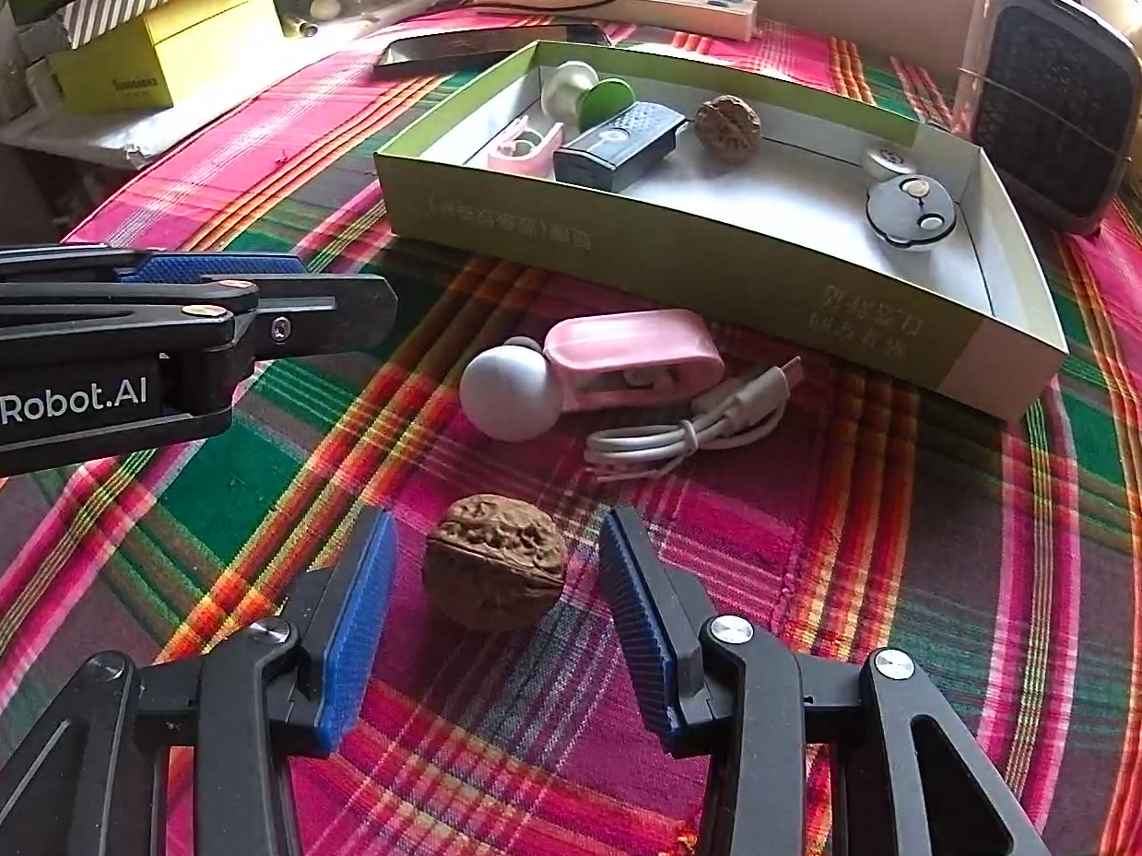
Operator: Am I right that the walnut at pixel (494, 557) is wider than 4.5 centimetres? Reply YES or NO.
Robot: NO.
Operator: Of the walnut at pixel (494, 557) and the black remote, which lies nearer to the camera? Tell me briefly.
Robot: The nearer one is the walnut.
Operator: Report the point-to-point distance between the black remote at pixel (622, 150) and the walnut at pixel (494, 557). Use cm. Tell me briefly.
Robot: Roughly 16.2 centimetres in a straight line.
